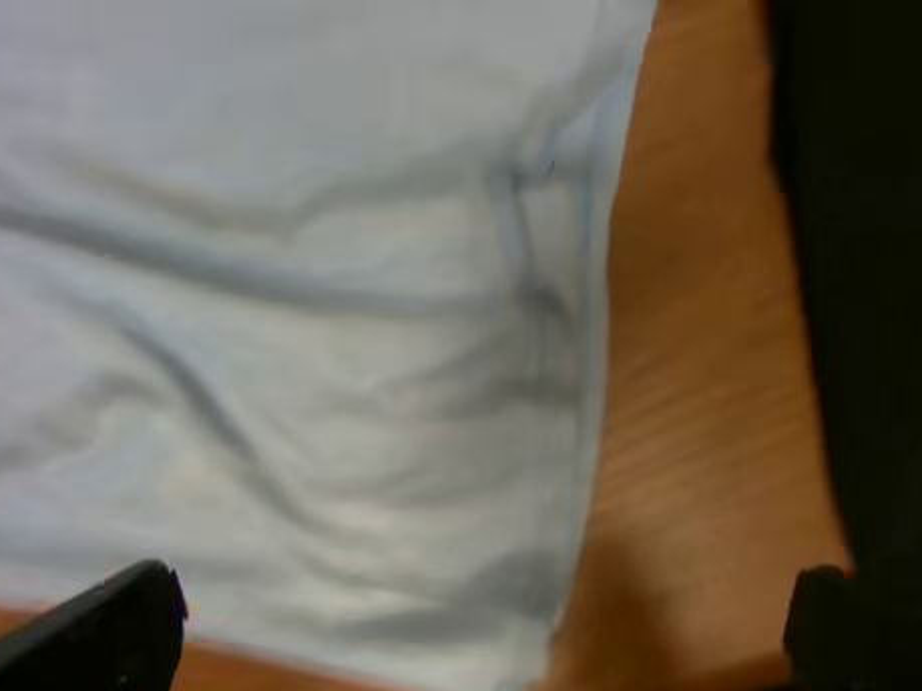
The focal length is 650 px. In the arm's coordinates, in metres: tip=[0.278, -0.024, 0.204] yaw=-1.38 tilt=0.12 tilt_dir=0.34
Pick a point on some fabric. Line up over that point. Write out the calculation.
Fabric: at (229, 213)
Going straight down, the gripper lands at: (495, 292)
Offset right in the image ≈ -0.120 m
Offset up in the image ≈ 0.034 m
Image right, in the arm's axes = (cos(yaw), sin(yaw)) = (cos(-1.38), sin(-1.38)) = (0.190, -0.982)
Image up, in the arm's axes = (-sin(yaw), cos(yaw)) = (0.982, 0.190)
Move = offset right * image right + offset up * image up = -0.120 * (0.190, -0.982) + 0.034 * (0.982, 0.190) = (0.011, 0.124) m
Target = tip + move = (0.278, -0.024) + (0.011, 0.124) = (0.289, 0.100) m
Length of the move = sqrt(0.011^2 + 0.124^2) = 0.124 m
Lined up before moving (within 0.02 m)? 0.124 >= 0.02, so no
